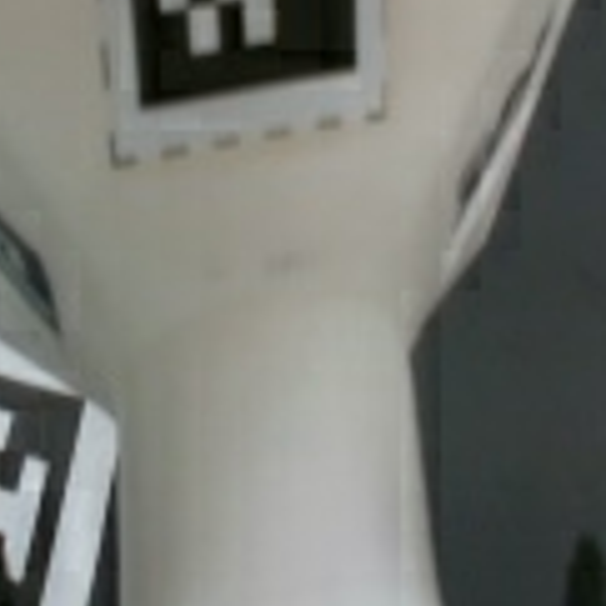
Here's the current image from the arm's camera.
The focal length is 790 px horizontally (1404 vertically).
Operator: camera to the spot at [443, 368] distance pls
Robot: Approximately 21.8 cm
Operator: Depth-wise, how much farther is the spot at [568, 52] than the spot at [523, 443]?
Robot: Approximately 4.9 cm
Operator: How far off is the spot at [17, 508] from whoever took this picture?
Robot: Approximately 19.6 cm
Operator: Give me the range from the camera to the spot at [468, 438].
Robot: Approximately 21.0 cm
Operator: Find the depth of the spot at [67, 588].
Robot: Approximately 19.0 cm
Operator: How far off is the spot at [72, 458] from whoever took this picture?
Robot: Approximately 20.2 cm
